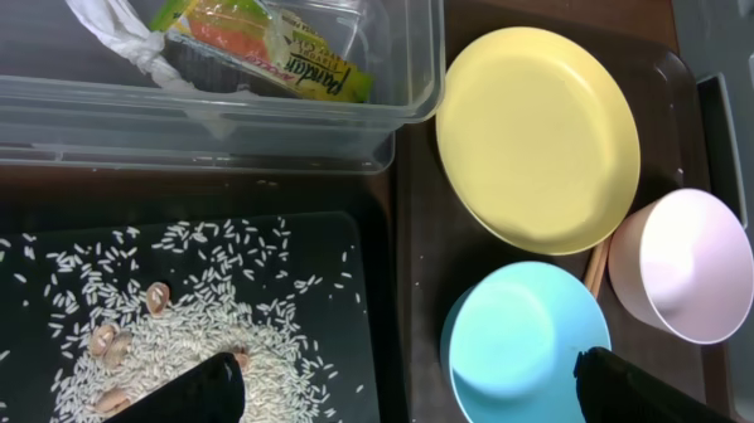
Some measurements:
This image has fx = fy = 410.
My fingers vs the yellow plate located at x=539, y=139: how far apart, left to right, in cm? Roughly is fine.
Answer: Just about 11 cm to the right.
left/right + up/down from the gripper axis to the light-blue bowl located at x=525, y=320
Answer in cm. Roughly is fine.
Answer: Move 9 cm to the right and 13 cm down.
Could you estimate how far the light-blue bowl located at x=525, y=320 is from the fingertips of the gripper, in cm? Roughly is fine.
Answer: It's 24 cm.
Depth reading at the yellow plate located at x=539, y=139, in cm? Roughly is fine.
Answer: It's roughly 34 cm from the lens.
